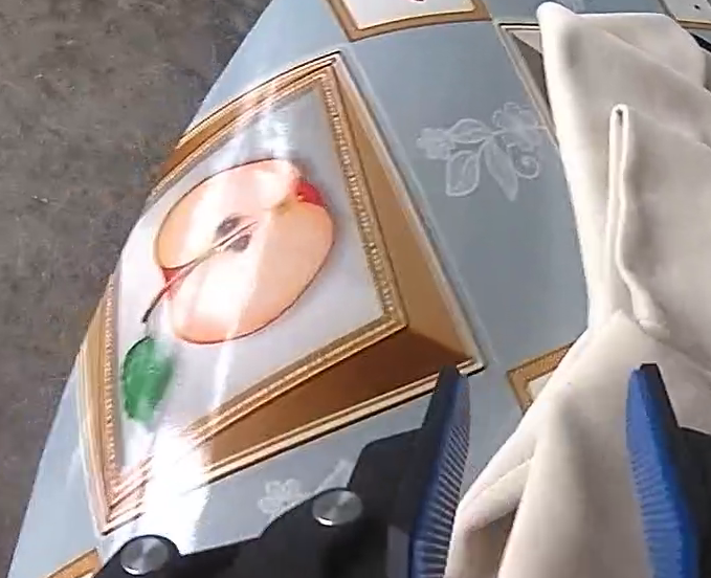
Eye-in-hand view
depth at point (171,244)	21.6 cm
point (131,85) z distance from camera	72.9 cm
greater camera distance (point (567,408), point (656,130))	Point (656,130)
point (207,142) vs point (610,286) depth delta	3.5 cm
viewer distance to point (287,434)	17.8 cm
